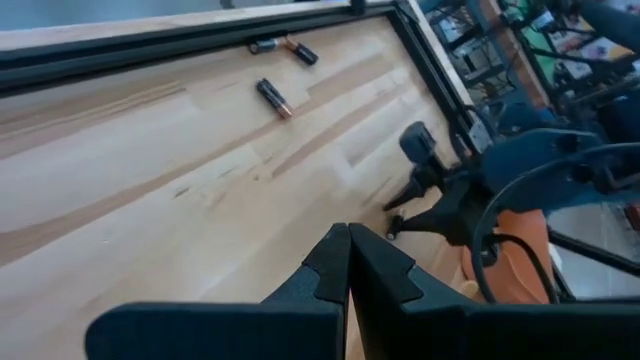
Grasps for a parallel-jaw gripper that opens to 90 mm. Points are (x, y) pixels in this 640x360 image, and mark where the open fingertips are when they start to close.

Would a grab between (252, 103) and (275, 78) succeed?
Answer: Yes

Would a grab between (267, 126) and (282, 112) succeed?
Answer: No

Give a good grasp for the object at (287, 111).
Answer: [[259, 112], [287, 91]]

